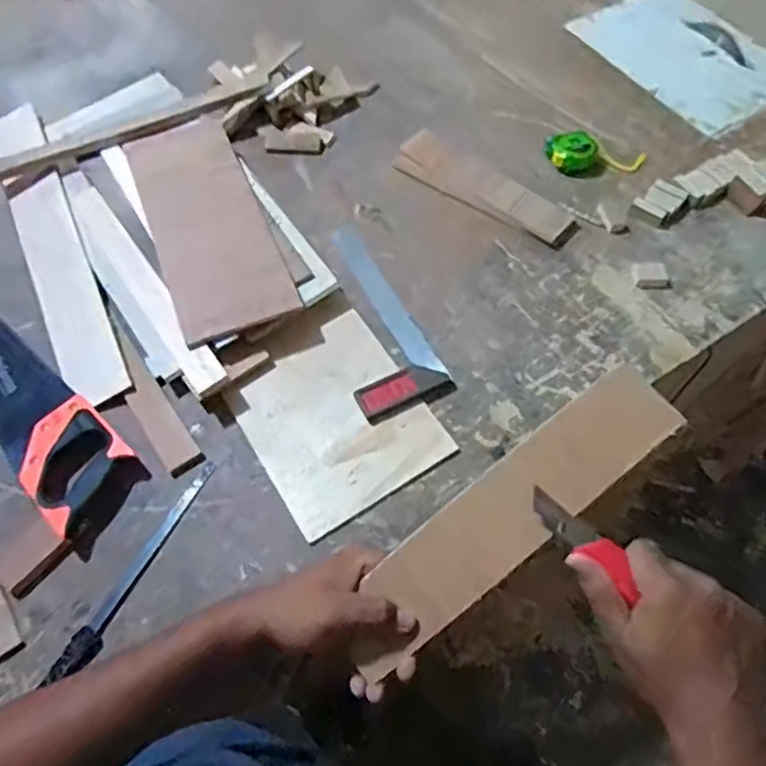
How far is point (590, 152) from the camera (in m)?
0.95
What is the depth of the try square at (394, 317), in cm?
80.6
